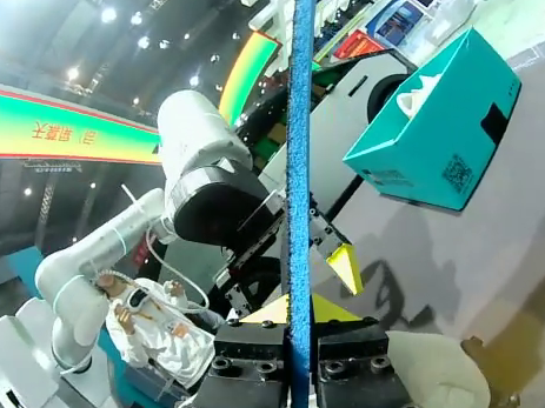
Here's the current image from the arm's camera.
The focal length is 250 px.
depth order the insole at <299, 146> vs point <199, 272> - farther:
Point <199, 272>.
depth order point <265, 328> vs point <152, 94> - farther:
Point <152, 94>.
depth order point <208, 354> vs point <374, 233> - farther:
Point <208, 354>.
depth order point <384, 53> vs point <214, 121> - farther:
Point <384, 53>.
